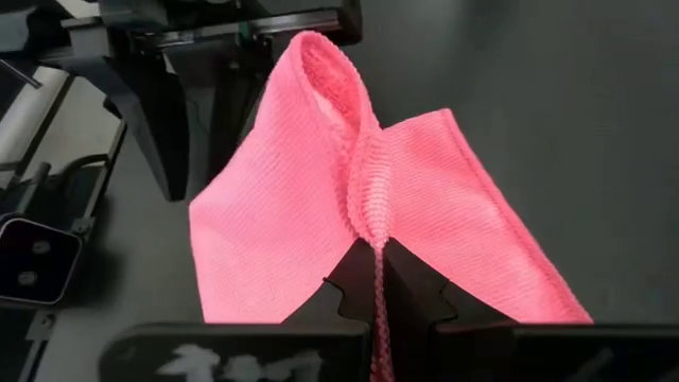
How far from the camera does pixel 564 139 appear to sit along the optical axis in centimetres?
17.5

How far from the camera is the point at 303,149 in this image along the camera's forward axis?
0.123m

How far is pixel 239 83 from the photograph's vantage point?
0.164 m

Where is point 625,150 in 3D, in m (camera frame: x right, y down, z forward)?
(0.137, -0.021, 0.165)

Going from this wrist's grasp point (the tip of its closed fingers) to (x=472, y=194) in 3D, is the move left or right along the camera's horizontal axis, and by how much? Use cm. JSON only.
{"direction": "right", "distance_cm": 5.6}

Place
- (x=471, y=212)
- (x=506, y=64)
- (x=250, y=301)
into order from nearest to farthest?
(x=250, y=301) < (x=471, y=212) < (x=506, y=64)

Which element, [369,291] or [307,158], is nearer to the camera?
[369,291]

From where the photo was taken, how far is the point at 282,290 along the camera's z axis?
13.7 cm

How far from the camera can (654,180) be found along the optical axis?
15.6 cm

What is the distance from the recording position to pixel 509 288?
14.8 cm

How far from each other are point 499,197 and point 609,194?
48 millimetres

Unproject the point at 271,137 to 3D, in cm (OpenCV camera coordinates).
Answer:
(-2.5, -2.0, 12.5)

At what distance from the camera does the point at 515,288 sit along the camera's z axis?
0.148 metres

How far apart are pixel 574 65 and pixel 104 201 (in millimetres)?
308

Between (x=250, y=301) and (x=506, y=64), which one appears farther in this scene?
(x=506, y=64)

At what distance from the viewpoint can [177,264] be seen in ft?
0.654

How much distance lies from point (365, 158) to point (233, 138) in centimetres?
8.7

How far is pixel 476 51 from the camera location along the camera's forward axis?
21.3 centimetres

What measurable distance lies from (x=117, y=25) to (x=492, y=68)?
198mm

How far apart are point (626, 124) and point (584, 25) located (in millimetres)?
71

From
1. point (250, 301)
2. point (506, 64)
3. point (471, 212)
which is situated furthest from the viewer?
point (506, 64)

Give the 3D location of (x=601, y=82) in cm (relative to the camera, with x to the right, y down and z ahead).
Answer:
(14.0, -5.9, 18.3)

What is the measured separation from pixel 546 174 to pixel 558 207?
1.8 cm

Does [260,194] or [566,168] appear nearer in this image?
[260,194]

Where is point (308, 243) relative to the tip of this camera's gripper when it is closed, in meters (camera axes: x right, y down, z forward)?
(-0.023, 0.000, 0.020)

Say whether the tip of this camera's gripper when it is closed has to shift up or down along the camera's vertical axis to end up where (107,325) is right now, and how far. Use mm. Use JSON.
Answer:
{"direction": "down", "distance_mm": 57}

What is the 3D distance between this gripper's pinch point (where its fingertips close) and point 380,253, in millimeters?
16
